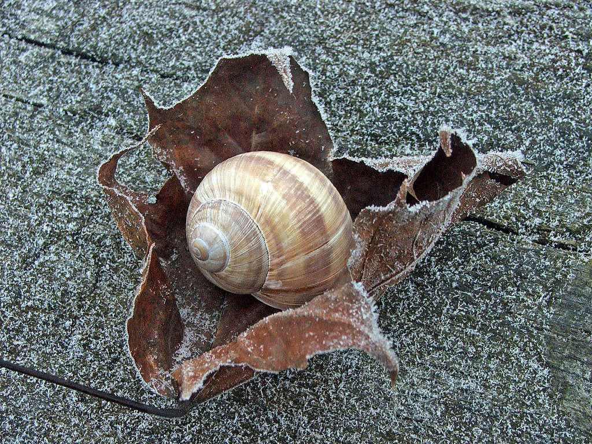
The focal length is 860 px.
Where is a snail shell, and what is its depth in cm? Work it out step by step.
Location: (270, 229)
Edges: (193, 196), (346, 262)
Size in pixels = sqrt((346 - 193)^2 + (262 - 196)^2) = 167 px
Real size ≈ 3.6 cm
Depth = focal length * real size / size in pixels = 860 * 3.6 / 167 = 18.5 cm
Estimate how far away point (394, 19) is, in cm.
22.5
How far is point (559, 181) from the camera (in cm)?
21.4
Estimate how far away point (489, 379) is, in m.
0.205
